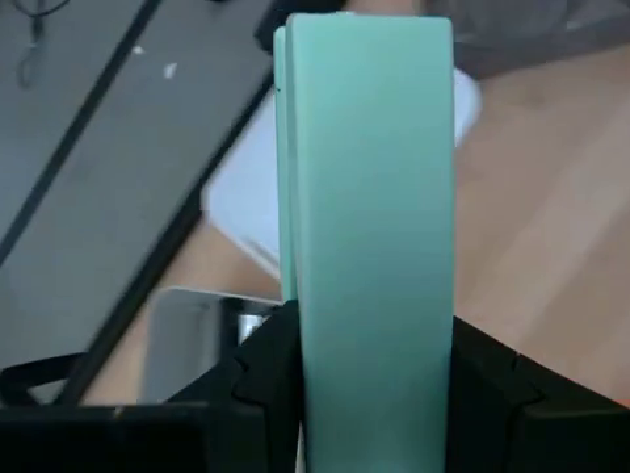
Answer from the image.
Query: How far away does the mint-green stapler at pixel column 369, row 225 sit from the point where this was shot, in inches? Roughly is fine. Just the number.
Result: 3
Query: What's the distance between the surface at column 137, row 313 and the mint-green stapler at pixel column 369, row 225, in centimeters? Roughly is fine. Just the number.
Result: 43
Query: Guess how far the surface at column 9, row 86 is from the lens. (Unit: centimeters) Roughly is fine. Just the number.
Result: 176
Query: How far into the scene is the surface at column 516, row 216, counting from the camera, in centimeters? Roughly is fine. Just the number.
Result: 35
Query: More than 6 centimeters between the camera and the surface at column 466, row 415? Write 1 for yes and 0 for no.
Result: 1
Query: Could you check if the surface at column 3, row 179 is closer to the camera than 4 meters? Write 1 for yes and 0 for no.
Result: 1
